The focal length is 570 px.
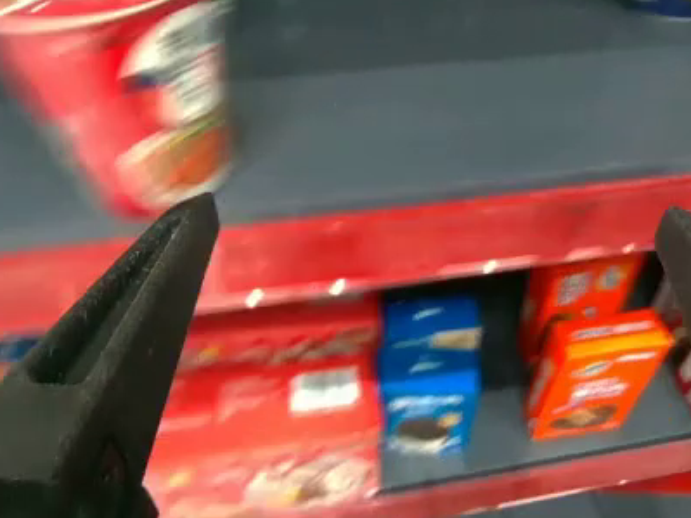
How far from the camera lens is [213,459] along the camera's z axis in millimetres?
466

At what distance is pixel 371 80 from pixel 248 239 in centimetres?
13.9

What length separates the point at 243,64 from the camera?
0.369 meters

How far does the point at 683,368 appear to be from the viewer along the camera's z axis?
25.14 inches

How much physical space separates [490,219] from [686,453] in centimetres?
53.5

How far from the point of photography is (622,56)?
0.352 metres

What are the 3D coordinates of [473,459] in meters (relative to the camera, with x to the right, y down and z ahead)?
(0.134, 0.209, 0.585)

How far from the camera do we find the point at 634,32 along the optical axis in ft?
1.216

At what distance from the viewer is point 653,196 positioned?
27.9 cm

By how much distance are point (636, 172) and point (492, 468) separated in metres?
0.396

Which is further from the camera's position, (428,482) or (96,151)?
(428,482)

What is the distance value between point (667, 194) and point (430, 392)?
0.290 meters

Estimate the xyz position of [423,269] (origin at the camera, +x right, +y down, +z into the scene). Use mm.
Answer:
(40, 6, 288)

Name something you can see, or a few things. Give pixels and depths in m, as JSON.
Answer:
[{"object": "red cup", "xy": [115, 61], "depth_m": 0.226}, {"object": "shelf", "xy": [532, 106], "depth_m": 0.322}]

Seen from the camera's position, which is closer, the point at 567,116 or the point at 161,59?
the point at 161,59

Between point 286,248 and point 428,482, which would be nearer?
point 286,248

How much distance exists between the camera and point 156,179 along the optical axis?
0.270 m

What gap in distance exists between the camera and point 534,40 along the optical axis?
0.370 meters
